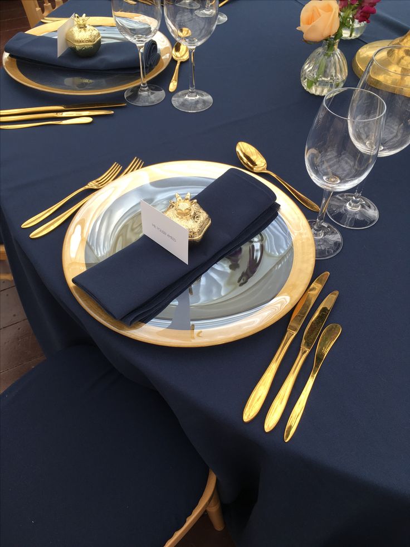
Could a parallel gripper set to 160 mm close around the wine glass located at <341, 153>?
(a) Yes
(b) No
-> a
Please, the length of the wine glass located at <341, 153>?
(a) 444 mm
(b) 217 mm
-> b
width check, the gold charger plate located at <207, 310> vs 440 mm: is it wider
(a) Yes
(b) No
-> b
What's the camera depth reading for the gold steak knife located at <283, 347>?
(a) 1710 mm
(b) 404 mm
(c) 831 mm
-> c
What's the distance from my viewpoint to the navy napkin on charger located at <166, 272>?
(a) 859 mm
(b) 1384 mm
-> a
